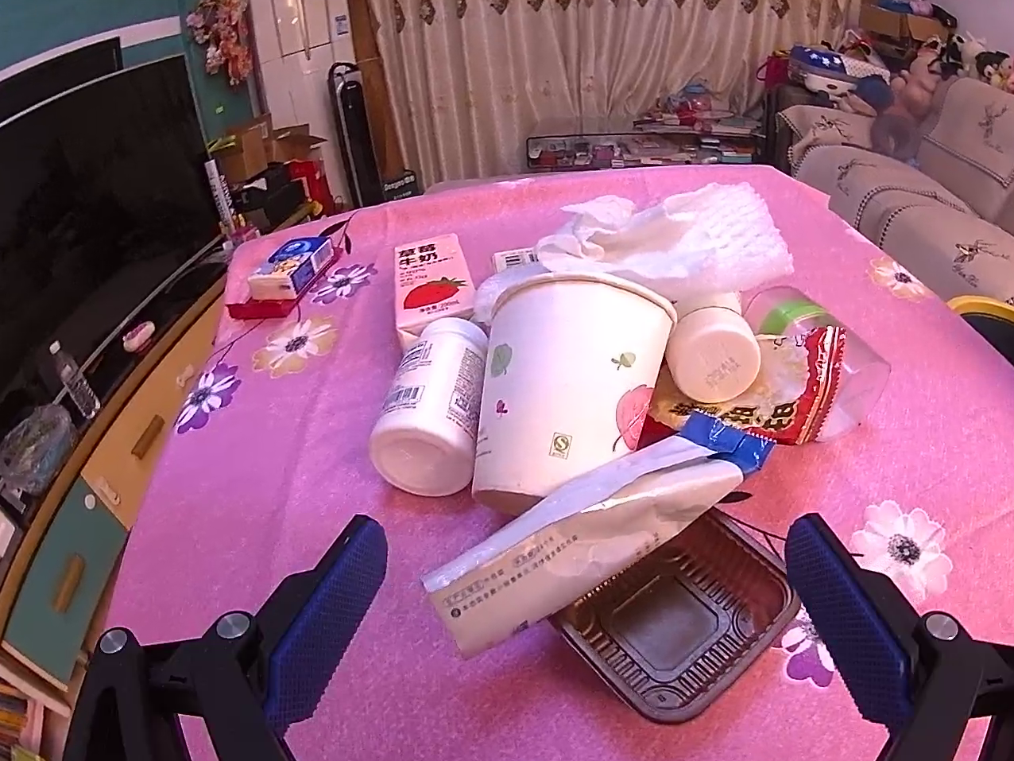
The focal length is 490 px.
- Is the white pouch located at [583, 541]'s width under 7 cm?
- Yes
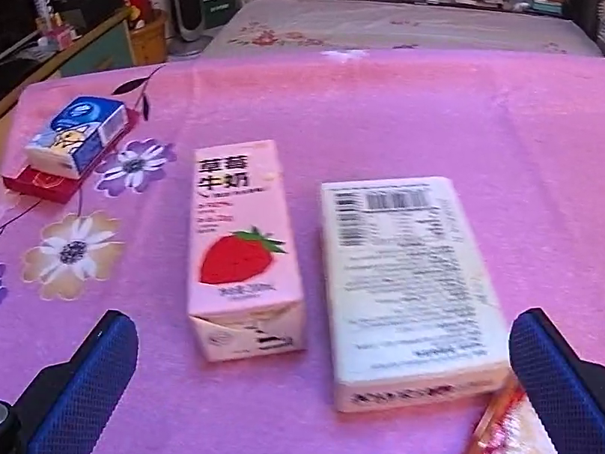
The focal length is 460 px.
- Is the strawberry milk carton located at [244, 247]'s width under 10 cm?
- Yes
